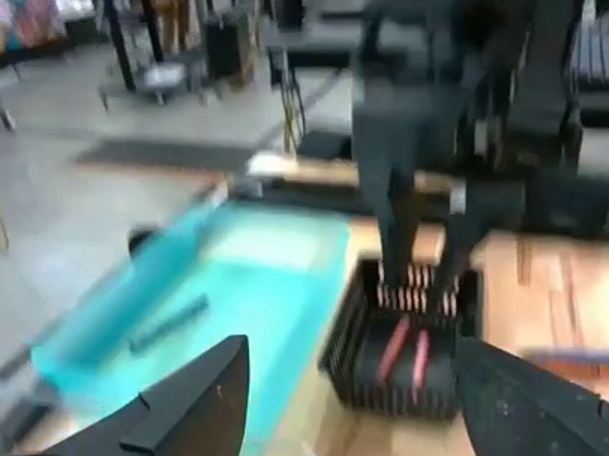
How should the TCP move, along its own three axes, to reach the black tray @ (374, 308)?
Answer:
Right by 2.0 in, down by 5.3 in, forward by 13.0 in.
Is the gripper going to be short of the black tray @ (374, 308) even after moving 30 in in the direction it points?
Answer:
No.
